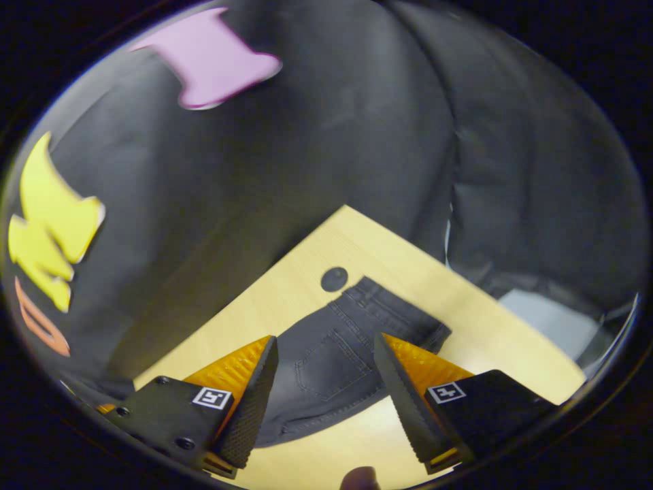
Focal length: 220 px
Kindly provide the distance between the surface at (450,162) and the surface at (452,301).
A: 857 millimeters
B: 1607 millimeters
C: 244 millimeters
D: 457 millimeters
D
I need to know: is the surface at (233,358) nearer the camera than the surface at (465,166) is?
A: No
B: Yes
B
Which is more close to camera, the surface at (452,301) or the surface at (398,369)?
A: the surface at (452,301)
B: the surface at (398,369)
B
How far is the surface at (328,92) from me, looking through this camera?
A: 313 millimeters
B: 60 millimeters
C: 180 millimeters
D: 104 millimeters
A
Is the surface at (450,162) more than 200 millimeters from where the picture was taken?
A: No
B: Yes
B
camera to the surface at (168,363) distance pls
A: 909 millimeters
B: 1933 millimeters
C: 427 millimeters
C
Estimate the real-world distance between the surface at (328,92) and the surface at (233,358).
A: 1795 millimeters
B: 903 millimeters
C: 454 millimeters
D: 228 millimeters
C
